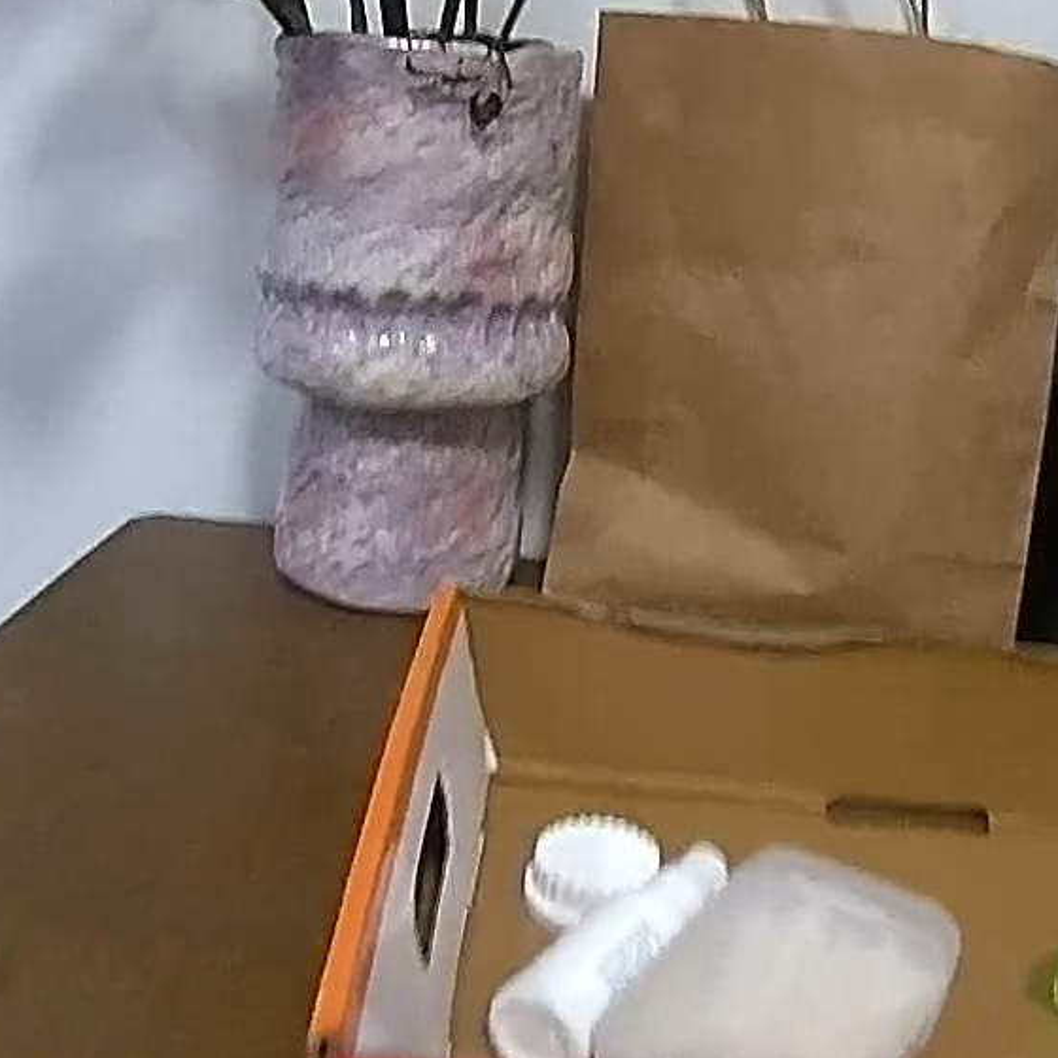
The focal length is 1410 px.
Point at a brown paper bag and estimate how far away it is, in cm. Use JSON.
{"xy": [822, 240], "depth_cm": 55.1}
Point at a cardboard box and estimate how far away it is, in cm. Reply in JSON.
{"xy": [1034, 796], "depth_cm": 48.2}
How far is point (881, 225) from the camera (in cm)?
54.4
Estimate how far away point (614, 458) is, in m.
0.612
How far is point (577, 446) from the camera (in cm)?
61.9
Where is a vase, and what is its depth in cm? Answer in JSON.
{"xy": [424, 206], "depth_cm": 50.5}
